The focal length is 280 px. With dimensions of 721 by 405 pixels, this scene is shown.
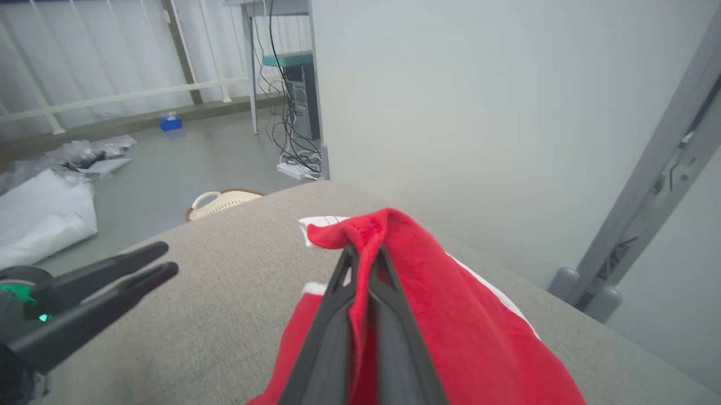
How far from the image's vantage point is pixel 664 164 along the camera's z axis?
1.268ft

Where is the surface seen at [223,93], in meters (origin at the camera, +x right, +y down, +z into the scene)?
(-1.090, -1.063, 2.212)

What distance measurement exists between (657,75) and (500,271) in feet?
1.128

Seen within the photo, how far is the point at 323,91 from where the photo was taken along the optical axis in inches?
39.39

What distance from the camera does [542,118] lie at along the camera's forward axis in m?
0.488

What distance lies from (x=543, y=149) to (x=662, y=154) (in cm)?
16.5

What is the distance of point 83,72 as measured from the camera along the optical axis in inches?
64.44

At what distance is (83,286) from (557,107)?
2.102 ft

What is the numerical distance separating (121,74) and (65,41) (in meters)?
0.310

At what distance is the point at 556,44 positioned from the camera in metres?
0.432

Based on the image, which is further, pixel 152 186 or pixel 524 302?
pixel 152 186

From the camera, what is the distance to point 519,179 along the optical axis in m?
0.564

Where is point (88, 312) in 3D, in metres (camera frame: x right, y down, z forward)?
(-0.140, 0.045, 0.139)

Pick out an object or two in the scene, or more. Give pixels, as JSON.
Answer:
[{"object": "red fabric", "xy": [432, 289]}]

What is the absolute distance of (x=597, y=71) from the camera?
40.5 centimetres

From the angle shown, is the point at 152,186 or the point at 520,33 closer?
the point at 520,33

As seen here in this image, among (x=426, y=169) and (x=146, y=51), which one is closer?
(x=426, y=169)

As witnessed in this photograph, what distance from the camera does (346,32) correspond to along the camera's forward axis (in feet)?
2.608
